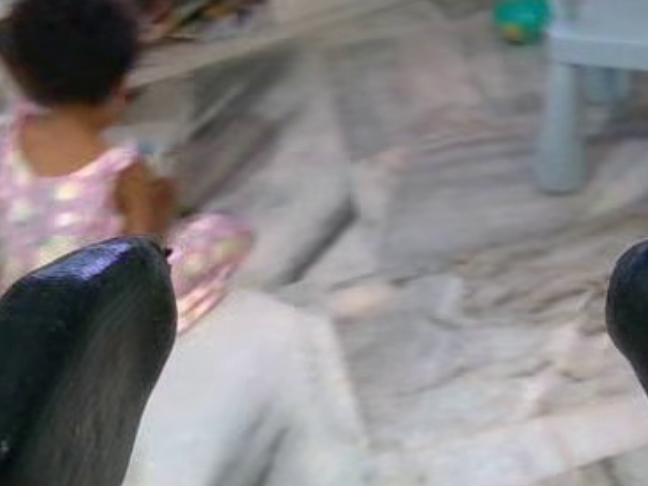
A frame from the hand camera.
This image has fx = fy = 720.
Judge whether pixel 155,351 lies more than 6.1 centimetres away from the camera. Yes or no?

Yes.

depth from camera for pixel 391,212
Measure in cm. Leave out the unit.

123.1

Give me the depth of pixel 32,314. Measure in cm. Leave out the unit.

7.5

Give the 3D distance separating pixel 367,393 and pixel 319,316. Measure in cm. Leave out the unit.

16.6

In this picture, how far from the camera is pixel 319,316, in cm? Leave out the unit.

111.0

the camera and pixel 367,393 more than 76 centimetres apart? Yes or no?

Yes.

Looking at this photo, what's the depth of pixel 36,127, in cm? Leave out the unit.

106.0

How far back from the lens is pixel 467,265, in cm? Leave out the unit.

110.5

